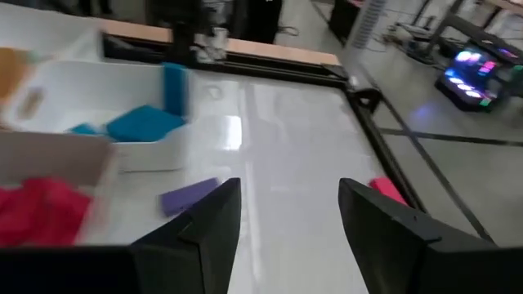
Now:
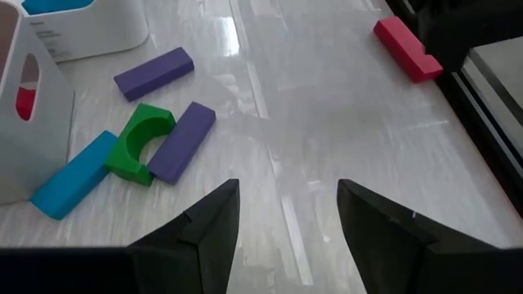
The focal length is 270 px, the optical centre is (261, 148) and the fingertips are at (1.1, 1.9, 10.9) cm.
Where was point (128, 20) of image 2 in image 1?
[179, 151]
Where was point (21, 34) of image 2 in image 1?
[110, 158]
